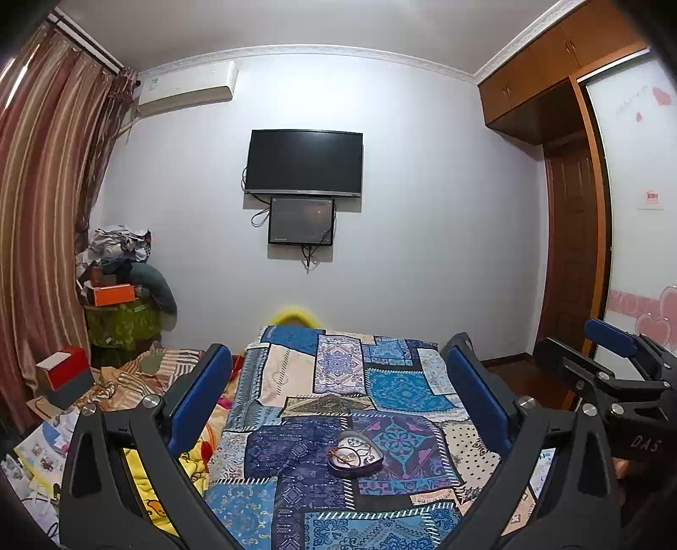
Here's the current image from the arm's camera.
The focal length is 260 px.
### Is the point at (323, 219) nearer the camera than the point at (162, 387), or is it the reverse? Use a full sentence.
Of the point at (323, 219) and the point at (162, 387), nearest the camera position is the point at (162, 387).

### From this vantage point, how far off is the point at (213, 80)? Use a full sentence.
The picture puts the point at (213, 80) at a depth of 4.3 ft.

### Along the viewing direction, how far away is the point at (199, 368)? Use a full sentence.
The point at (199, 368) sits 0.3 ft from the camera.

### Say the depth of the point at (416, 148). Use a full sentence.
Looking through the camera, the point at (416, 148) is about 5.4 ft away.

